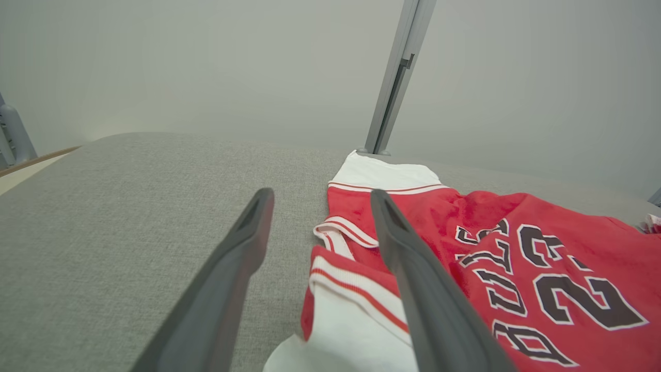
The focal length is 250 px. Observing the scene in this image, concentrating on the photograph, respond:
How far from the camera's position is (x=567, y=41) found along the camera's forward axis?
0.58 metres

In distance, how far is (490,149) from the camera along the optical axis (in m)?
0.74

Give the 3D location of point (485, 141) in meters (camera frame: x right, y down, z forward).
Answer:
(0.452, -0.108, 0.722)

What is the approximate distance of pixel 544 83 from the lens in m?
0.63

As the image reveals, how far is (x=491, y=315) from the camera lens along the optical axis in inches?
6.82

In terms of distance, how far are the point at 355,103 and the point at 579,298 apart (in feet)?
1.86

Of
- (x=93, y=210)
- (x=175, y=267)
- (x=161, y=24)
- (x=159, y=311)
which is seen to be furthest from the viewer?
(x=161, y=24)

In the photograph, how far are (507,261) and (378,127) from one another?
0.54 metres

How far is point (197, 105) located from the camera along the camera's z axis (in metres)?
0.65

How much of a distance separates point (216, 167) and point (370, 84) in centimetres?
46.0

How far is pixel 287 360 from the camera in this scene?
0.14 metres

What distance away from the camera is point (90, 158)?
30.9 centimetres

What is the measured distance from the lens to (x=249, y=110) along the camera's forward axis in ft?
2.18

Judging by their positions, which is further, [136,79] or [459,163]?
[459,163]

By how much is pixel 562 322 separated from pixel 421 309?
0.721 feet

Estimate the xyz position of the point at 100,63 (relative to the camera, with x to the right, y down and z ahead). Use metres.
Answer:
(-0.559, -0.282, 0.588)

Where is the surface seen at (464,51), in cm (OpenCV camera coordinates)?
(32.5, -30.6, 59.7)

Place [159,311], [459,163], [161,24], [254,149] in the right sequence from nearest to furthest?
1. [159,311]
2. [254,149]
3. [161,24]
4. [459,163]

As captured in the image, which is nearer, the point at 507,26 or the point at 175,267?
the point at 175,267

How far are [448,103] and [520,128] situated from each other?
0.23 m

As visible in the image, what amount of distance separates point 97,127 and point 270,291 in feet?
2.65

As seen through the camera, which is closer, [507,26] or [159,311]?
[159,311]

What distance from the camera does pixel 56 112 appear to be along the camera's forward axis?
2.125ft
